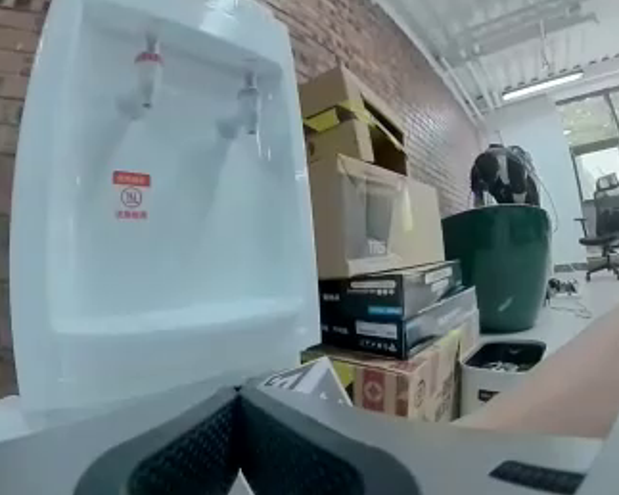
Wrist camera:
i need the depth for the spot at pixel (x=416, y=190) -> 75.8 centimetres.
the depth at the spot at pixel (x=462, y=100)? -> 382.7 centimetres.
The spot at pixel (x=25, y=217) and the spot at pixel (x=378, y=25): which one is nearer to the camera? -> The spot at pixel (x=25, y=217).
